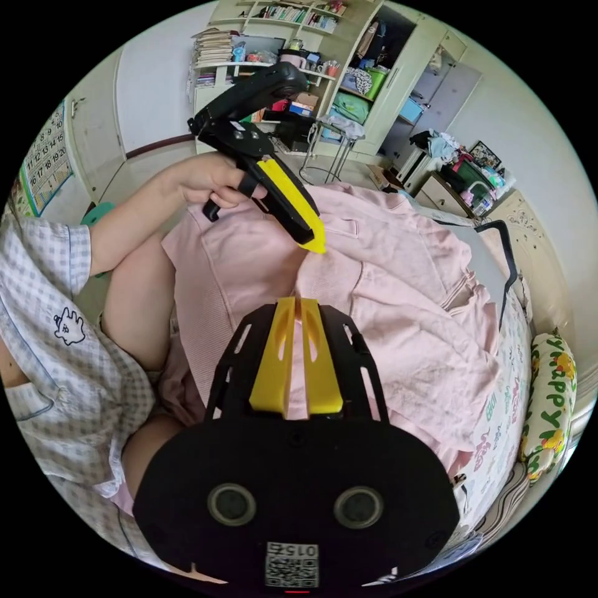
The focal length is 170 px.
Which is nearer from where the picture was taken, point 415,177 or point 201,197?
point 201,197

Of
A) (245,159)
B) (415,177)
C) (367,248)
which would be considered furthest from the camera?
(415,177)

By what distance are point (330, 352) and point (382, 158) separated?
278.2cm

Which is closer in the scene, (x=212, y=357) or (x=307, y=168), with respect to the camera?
(x=212, y=357)

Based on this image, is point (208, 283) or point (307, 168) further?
point (307, 168)

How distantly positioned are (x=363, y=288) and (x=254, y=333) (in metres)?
0.163

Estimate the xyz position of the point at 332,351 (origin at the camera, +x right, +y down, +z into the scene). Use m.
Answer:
(0.015, 0.024, 0.080)

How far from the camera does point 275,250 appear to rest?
21.4 cm

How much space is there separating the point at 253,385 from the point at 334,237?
236mm

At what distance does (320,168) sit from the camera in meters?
1.437

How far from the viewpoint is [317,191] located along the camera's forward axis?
256mm

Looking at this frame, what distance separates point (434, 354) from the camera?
213mm

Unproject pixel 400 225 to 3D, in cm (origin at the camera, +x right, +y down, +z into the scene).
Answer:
(23.9, -17.8, 35.0)

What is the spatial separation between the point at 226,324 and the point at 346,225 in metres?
0.230

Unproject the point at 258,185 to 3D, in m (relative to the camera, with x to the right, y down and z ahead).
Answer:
(-0.040, -0.109, 0.143)

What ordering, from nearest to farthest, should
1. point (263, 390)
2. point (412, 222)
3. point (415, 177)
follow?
1. point (263, 390)
2. point (412, 222)
3. point (415, 177)

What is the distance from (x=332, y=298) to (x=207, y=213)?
192 millimetres

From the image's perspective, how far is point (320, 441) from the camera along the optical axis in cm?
4.3

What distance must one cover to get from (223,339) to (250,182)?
0.159m

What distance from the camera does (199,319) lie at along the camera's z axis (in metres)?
0.178

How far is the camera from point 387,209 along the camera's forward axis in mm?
370

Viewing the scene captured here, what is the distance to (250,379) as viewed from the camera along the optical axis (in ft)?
0.218

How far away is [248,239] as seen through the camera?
0.208m
